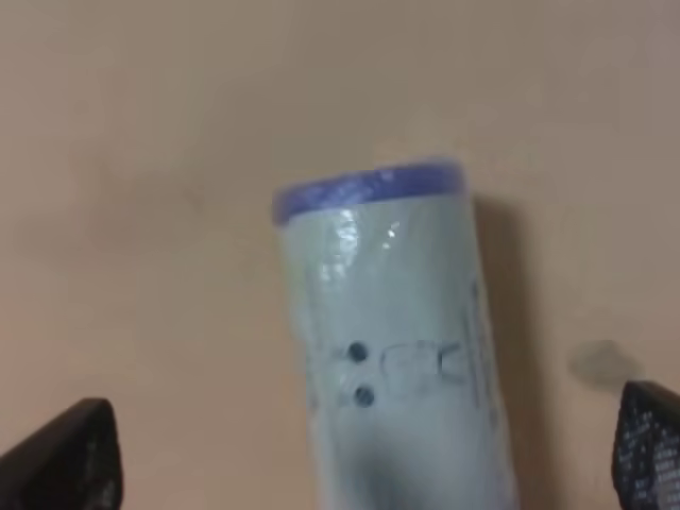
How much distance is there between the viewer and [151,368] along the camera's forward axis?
262 millimetres

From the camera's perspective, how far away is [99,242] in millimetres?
263

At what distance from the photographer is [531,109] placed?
0.248m

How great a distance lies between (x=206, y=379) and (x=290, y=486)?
53mm

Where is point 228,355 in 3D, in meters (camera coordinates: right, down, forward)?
(-0.045, 0.040, 0.259)

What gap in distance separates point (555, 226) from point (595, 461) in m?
0.090

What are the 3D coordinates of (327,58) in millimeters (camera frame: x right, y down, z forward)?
(-6, -77, 254)

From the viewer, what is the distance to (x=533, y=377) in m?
0.248

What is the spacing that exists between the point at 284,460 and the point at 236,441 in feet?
0.067

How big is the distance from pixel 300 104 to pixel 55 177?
10.4 cm

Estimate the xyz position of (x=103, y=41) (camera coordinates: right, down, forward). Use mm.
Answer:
(-96, -86, 262)

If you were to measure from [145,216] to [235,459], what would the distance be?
104 millimetres

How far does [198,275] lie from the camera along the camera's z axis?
0.853ft

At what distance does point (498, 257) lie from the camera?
25.0 centimetres

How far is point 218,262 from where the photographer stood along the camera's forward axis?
0.259 metres

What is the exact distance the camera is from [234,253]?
259 mm

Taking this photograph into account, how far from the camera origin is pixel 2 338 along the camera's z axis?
267 mm
